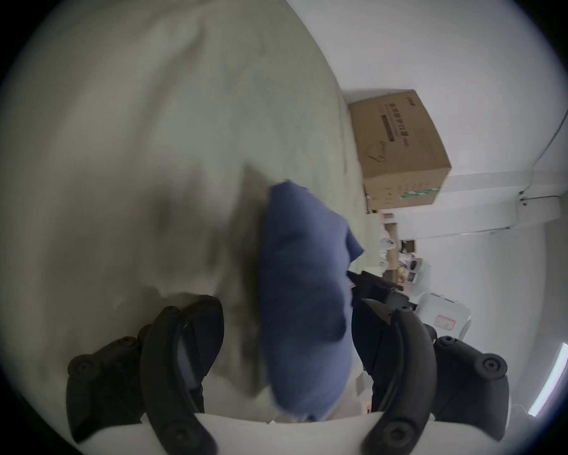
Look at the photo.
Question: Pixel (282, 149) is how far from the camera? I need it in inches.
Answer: Roughly 6.6 inches from the viewpoint.

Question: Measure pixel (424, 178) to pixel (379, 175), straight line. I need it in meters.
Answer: Best guess: 0.259 meters.

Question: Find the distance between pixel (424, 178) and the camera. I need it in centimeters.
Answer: Its depth is about 70.7 centimeters.

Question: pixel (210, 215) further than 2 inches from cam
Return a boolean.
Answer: True

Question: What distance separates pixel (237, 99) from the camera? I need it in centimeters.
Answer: 11.5 centimeters.

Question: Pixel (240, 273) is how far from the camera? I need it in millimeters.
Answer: About 110 millimeters from the camera.

